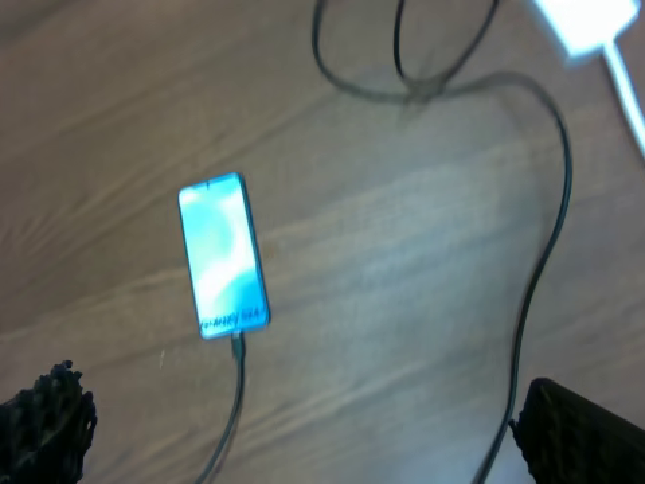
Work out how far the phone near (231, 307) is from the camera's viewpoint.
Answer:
around 0.432 meters
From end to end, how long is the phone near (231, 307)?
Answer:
around 0.157 meters
